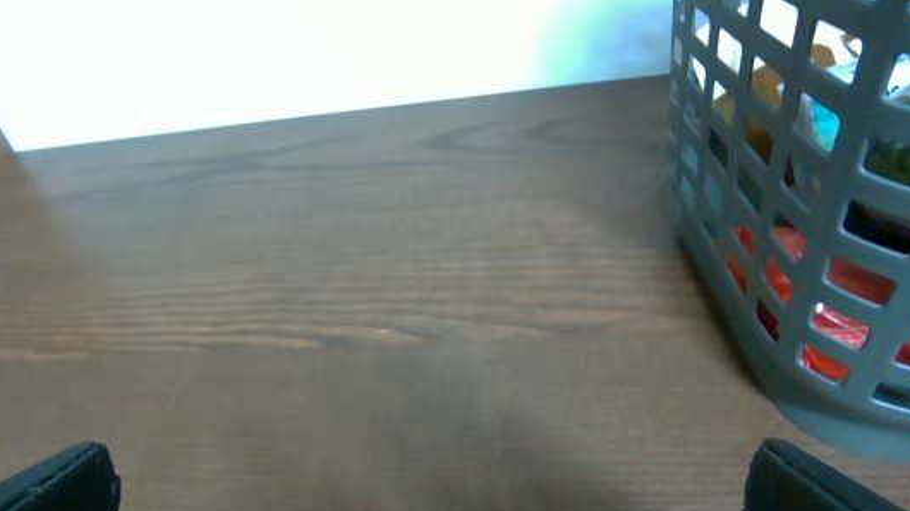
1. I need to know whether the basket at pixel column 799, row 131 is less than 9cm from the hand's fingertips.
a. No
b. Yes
a
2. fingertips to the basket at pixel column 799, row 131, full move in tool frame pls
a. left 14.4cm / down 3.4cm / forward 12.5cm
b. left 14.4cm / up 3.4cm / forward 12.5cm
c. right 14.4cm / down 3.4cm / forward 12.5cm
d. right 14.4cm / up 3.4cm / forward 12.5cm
d
